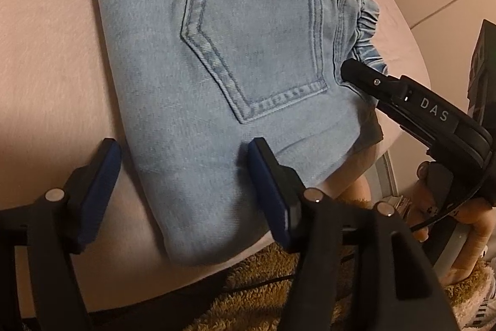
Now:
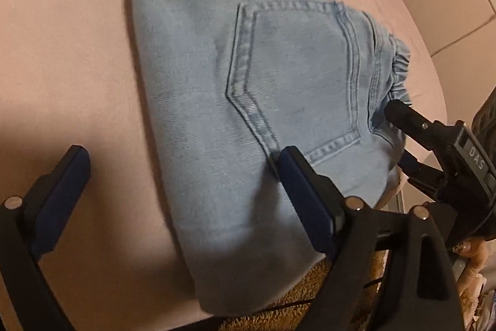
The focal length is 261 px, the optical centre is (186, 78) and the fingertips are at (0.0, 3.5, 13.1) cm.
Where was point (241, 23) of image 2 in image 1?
out of view
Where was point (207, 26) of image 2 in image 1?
out of view
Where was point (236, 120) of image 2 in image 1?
[190, 59]
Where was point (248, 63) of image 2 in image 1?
[202, 5]
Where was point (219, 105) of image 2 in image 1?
[174, 45]
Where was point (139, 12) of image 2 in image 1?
out of view
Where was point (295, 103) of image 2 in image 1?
[254, 45]
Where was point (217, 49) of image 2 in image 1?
out of view
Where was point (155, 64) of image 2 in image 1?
[112, 9]
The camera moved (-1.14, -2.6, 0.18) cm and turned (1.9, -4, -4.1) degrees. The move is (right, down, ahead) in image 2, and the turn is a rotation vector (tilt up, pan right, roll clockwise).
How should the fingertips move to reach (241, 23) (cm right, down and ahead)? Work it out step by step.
In image 1: out of view, so can't triangulate
Depth ~ 13.3 cm
Right of the camera = (x - centre x) * depth / focal length = (241 - 186) * 13.3 / 261 = 2.8 cm
Down from the camera = (y - centre y) * depth / focal length = (23 - 78) * 13.3 / 261 = -2.8 cm
From the fingertips = (right, down, depth) - fingertips = (2.8, -2.8, 13.3) - (0.0, 3.5, 13.1) = (2.8, -6.3, 0.2) cm
Would closing now pinch that exact spot? no
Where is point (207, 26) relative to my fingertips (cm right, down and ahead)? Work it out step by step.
In image 1: out of view, so can't triangulate
Depth ~ 13.3 cm
Right of the camera = (x - centre x) * depth / focal length = (207 - 186) * 13.3 / 261 = 1.1 cm
Down from the camera = (y - centre y) * depth / focal length = (26 - 78) * 13.3 / 261 = -2.6 cm
From the fingertips = (right, down, depth) - fingertips = (1.1, -2.6, 13.3) - (0.0, 3.5, 13.1) = (1.1, -6.1, 0.2) cm
Would closing now pinch that exact spot? no
